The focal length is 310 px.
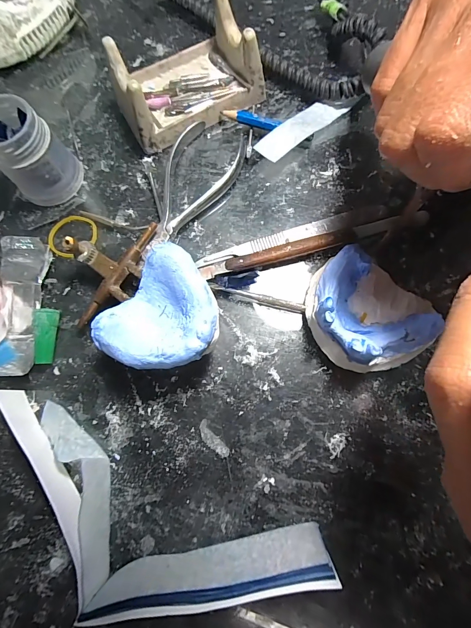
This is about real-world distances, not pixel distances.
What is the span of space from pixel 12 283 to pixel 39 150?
0.083 meters

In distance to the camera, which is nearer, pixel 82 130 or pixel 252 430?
pixel 252 430

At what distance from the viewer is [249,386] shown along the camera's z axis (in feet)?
0.603

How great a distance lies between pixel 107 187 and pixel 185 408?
164mm

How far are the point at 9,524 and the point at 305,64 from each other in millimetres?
366

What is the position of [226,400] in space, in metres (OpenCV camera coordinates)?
(-0.005, 0.051, 0.182)

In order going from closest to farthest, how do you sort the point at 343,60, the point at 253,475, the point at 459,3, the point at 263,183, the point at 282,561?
the point at 459,3, the point at 282,561, the point at 253,475, the point at 263,183, the point at 343,60

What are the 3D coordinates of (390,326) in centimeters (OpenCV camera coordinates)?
(8.6, 0.7, 17.1)

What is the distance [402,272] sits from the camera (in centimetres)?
19.6

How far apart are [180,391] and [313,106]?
8.74 inches

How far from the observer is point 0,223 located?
0.216 m

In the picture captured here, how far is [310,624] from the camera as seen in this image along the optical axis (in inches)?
6.05

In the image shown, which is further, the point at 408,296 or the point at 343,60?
the point at 343,60

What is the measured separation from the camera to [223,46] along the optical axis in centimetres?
22.9

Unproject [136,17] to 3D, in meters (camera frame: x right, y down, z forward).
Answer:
(-0.083, -0.249, 0.260)

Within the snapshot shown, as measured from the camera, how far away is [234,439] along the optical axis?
0.582ft

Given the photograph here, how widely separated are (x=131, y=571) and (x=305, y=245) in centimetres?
20.0

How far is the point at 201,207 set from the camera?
20.8 cm

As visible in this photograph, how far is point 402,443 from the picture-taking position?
171 mm

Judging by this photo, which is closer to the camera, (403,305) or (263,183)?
(403,305)

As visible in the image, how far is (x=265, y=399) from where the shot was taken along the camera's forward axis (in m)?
0.181

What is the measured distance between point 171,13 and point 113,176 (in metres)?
0.164

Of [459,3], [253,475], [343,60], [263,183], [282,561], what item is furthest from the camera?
[343,60]
